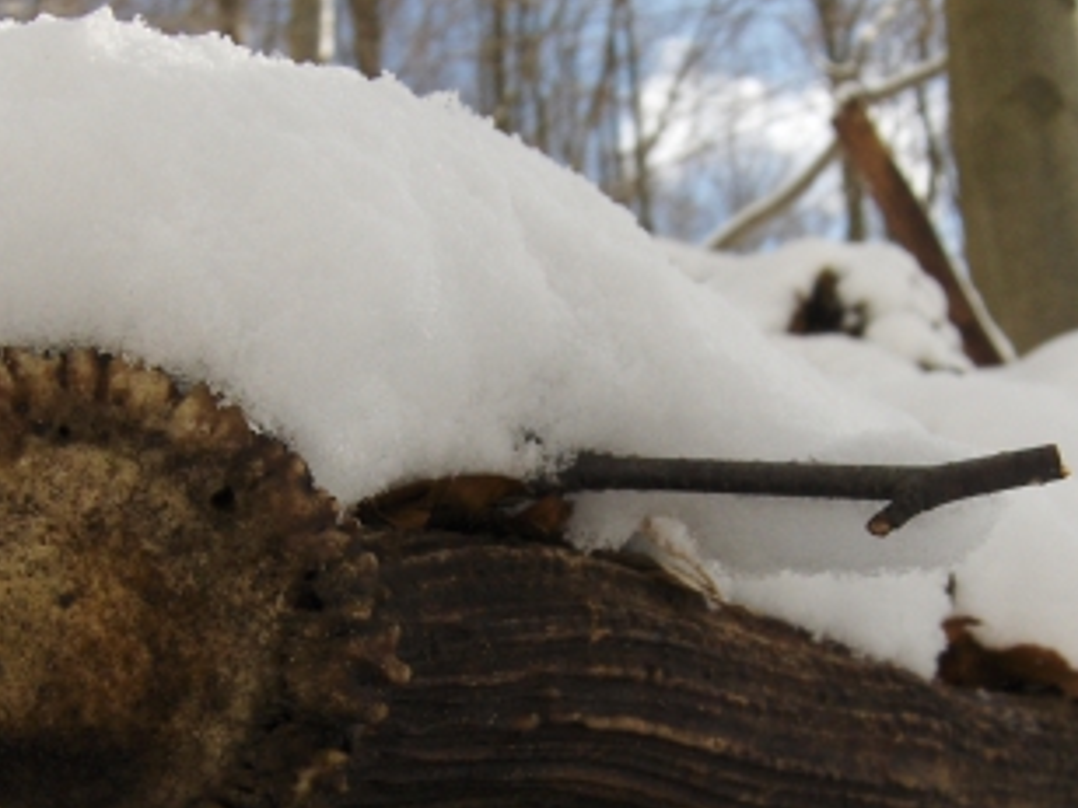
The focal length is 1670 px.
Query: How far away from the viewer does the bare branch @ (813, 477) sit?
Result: 185 mm
